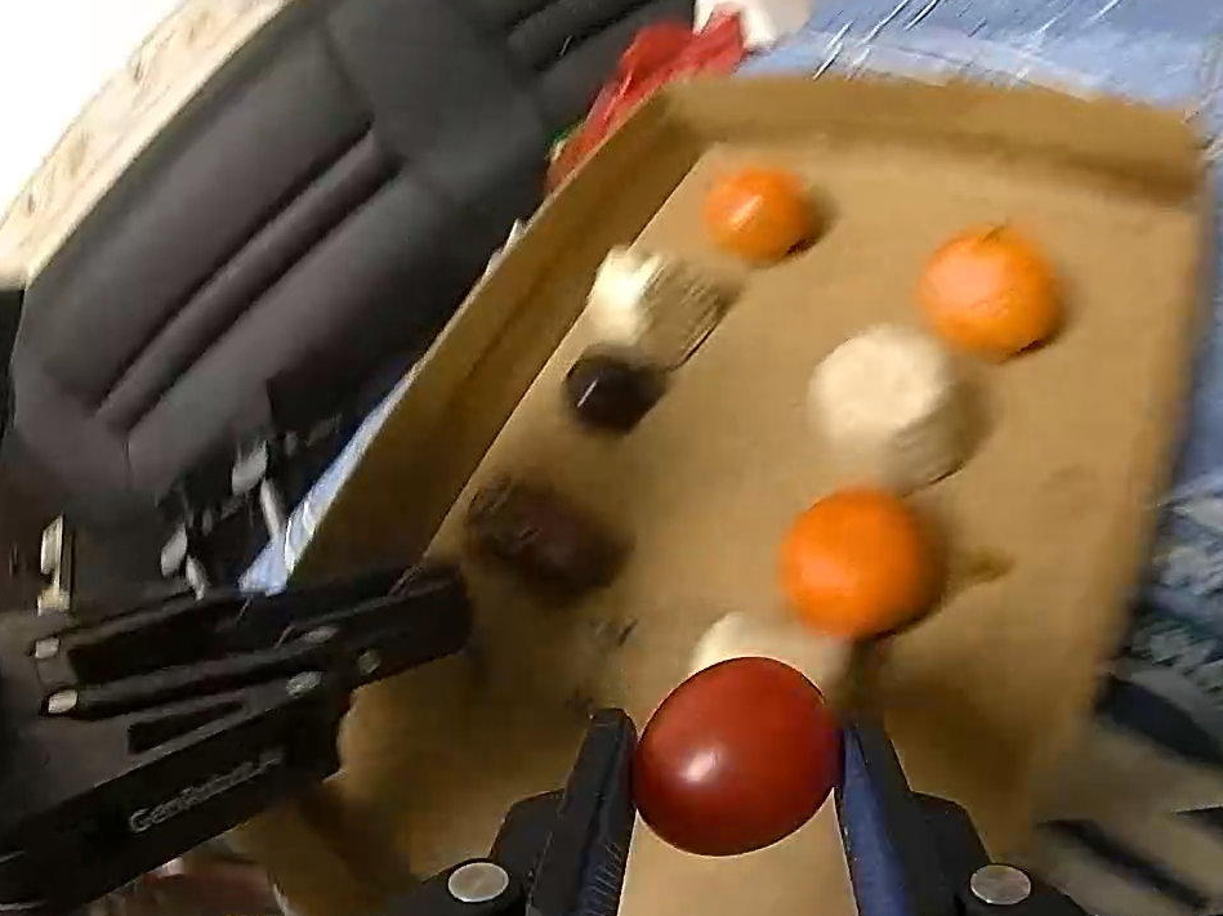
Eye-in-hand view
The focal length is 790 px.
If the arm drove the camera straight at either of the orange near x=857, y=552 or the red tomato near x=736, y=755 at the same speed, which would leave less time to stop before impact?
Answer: the red tomato
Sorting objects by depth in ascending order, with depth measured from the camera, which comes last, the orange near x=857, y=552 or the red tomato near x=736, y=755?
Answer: the orange
